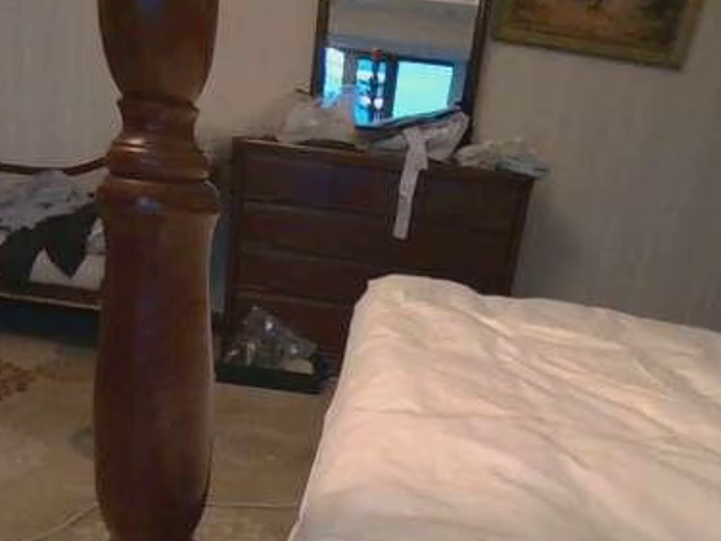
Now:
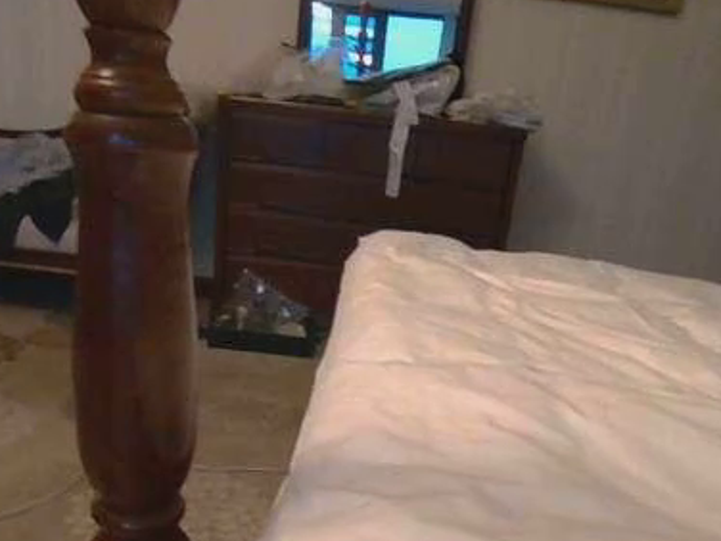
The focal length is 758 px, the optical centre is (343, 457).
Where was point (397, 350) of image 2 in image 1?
[406, 398]
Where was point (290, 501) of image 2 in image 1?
out of view
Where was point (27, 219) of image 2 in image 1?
[43, 254]
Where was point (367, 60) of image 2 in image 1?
[377, 104]
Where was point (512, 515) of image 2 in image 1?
out of view
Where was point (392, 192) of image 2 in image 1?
[400, 234]
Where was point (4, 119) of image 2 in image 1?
[24, 157]
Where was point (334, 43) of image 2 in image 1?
[346, 89]
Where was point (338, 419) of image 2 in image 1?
[348, 467]
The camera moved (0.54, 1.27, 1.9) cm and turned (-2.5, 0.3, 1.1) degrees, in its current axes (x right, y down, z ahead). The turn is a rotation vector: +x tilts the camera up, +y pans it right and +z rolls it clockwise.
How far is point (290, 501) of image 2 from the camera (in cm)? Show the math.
Same point in image 1: out of view, so can't triangulate
Depth by eye ≈ 54.4 cm
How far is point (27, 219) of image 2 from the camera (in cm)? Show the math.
Same point in image 1: (43, 254)
Lens distortion: small
Corrected for the turn = (43, 254) rotated by (2.5, -0.3, -1.1) degrees = (30, 224)
Parallax in y = 224 - 219 = 5 px, too small to triangulate
Depth by eye ≈ 277.0 cm
